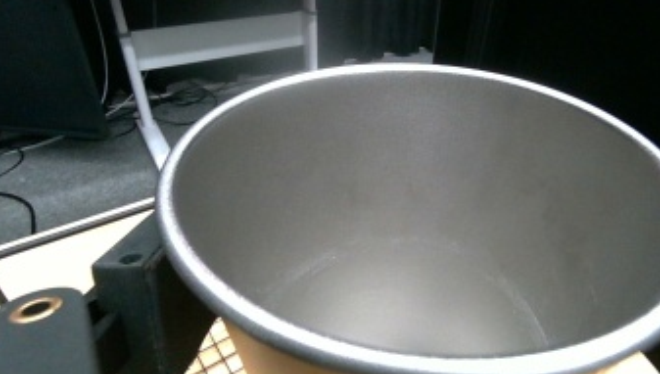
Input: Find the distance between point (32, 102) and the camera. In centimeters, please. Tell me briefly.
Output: Roughly 148.6 cm from the viewpoint.
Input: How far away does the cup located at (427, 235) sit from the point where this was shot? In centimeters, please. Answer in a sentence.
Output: The depth is 13.7 cm.
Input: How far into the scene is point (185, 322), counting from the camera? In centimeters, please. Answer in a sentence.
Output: I'd estimate 7.9 cm.
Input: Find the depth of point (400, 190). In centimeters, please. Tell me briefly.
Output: Estimated at 13.3 cm.
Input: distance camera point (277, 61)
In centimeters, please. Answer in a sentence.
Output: That's 221.9 cm.
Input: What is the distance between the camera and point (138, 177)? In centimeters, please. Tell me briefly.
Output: Approximately 151.8 cm.
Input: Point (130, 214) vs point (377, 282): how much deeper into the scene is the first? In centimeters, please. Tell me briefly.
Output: About 8.1 cm further away.
